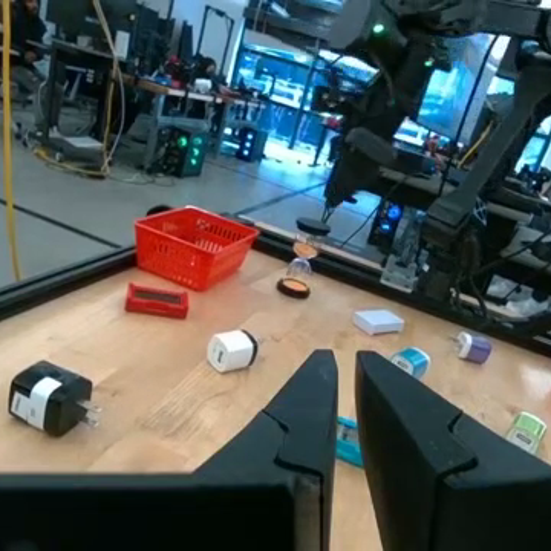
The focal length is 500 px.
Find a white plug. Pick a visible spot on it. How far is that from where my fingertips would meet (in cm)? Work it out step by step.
Where the fingertips would meet: at (343, 368), depth ~ 11.0 cm
White plug: at (230, 354), depth ~ 43.1 cm
Forward = object depth - fingertip depth = 43.1 - 11.0 = 32.1 cm
Right of the fingertips ~ -6.9 cm
Down from the fingertips ~ 4.4 cm
Total distance = sqrt(forward**2 + right**2 + down**2) = sqrt(32.1**2 + (-6.9)**2 + 4.4**2) = 33.1 cm
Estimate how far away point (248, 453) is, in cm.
6.3
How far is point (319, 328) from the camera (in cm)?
58.2
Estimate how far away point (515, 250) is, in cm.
110.5
